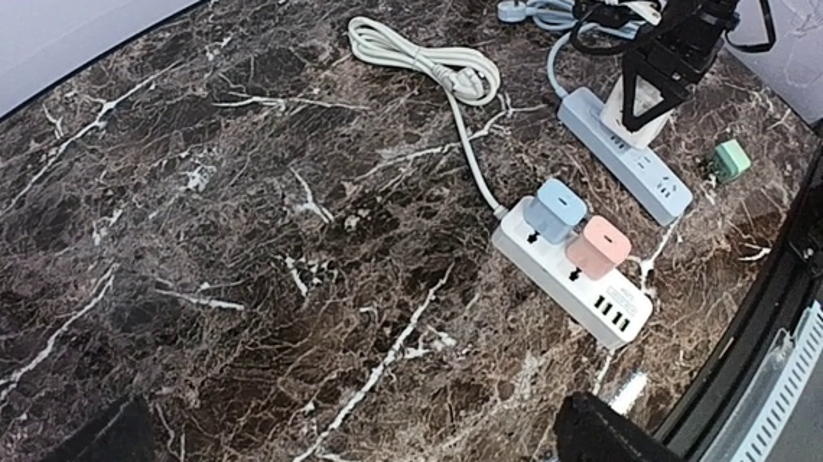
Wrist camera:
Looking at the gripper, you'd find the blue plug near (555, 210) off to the right in this shot.
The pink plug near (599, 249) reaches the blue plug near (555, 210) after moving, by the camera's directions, 0.033m left, 0.030m up and 0.019m forward.
